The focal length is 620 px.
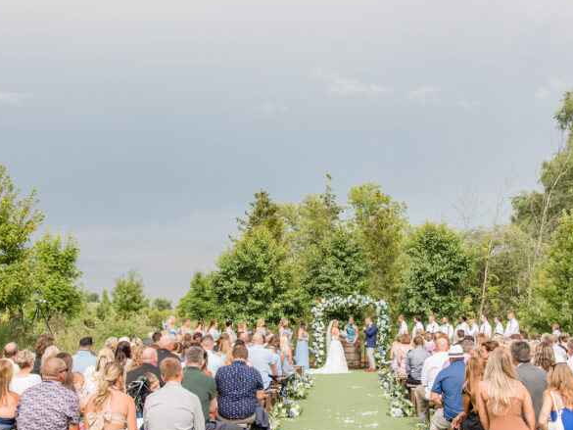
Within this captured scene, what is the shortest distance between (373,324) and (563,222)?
28.5 feet

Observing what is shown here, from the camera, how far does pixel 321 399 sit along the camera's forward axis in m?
14.8

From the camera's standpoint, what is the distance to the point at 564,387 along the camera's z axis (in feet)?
18.9

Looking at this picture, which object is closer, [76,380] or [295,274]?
[76,380]

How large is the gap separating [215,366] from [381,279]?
99.0 feet

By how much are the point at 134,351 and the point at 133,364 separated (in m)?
0.54

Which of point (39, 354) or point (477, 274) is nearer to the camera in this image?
point (39, 354)

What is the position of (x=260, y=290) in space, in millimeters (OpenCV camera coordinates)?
(-1369, 4064, 33447)

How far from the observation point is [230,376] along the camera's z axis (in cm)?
825

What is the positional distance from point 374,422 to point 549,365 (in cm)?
429

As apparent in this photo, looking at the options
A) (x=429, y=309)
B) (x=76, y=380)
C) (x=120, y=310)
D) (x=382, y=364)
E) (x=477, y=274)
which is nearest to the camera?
(x=76, y=380)

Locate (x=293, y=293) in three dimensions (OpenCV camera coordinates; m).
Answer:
(0.41, 4.32, 34.08)

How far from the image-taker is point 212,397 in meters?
7.44

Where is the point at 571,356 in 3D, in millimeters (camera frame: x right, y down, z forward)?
(4520, 2238, 9403)

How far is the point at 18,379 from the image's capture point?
22.9ft

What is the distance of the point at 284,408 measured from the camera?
469 inches

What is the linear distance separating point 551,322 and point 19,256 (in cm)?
1961

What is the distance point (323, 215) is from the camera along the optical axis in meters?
49.2

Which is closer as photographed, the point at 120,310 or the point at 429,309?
the point at 429,309

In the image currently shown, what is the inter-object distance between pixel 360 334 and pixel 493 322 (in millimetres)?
7465

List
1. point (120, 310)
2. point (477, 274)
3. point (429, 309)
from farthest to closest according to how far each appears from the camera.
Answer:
point (120, 310)
point (477, 274)
point (429, 309)

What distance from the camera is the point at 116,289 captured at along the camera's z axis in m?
52.9

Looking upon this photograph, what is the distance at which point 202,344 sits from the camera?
10.9m
